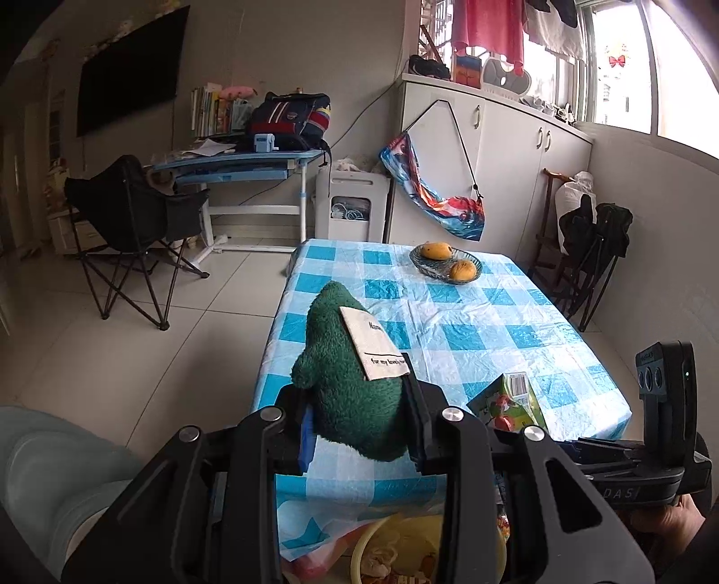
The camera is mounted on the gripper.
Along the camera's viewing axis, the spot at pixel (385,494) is 183mm out.
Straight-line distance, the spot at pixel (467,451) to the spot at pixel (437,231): 1435mm.
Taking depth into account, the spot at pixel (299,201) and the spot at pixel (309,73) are 752mm apart.
